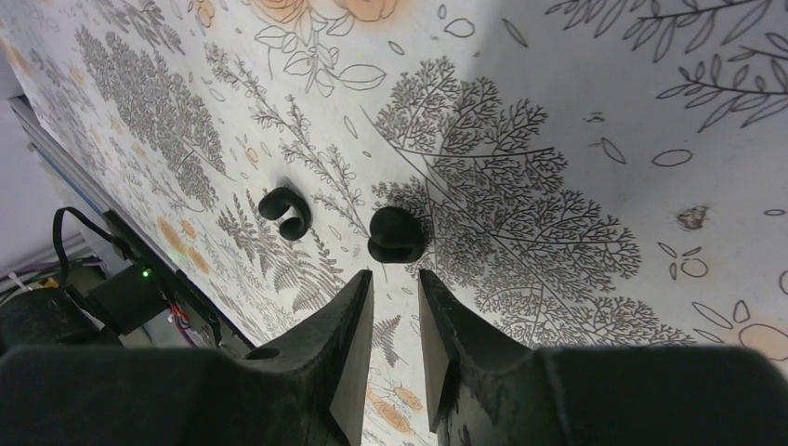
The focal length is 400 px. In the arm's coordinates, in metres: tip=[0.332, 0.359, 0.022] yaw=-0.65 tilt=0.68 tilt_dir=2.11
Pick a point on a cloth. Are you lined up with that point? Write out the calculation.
Cloth: at (567, 127)
Going straight down, the gripper lands at: (410, 262)
Gap right in the picture ≈ 0.044 m
Gap up in the picture ≈ 0.063 m
Picture right, in the arm's axes = (cos(yaw), sin(yaw)) = (cos(-0.65), sin(-0.65)) = (0.796, -0.605)
Picture up, in the arm's axes = (-sin(yaw), cos(yaw)) = (0.605, 0.796)
Move = gap right × picture right + gap up × picture up = 0.044 × (0.796, -0.605) + 0.063 × (0.605, 0.796) = (0.073, 0.024) m
New position = tip + move = (0.332, 0.359) + (0.073, 0.024) = (0.405, 0.383) m
Distance to move = √(0.073² + 0.024²) = 0.077 m
Lined up (within 0.02 m)? 0.077 ≥ 0.02, so no
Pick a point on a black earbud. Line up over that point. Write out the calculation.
Black earbud: at (282, 199)
Going straight down, the gripper lands at: (410, 262)
Gap right in the picture ≈ -0.073 m
Gap up in the picture ≈ 0.001 m
Picture right, in the arm's axes = (cos(yaw), sin(yaw)) = (cos(-0.65), sin(-0.65)) = (0.796, -0.605)
Picture up, in the arm's axes = (-sin(yaw), cos(yaw)) = (0.605, 0.796)
Move = gap right × picture right + gap up × picture up = -0.073 × (0.796, -0.605) + 0.001 × (0.605, 0.796) = (-0.058, 0.045) m
New position = tip + move = (0.332, 0.359) + (-0.058, 0.045) = (0.274, 0.404) m
Distance to move = √((-0.058)² + 0.045²) = 0.073 m
Lined up before the move (within 0.02 m)? 0.073 ≥ 0.02, so no
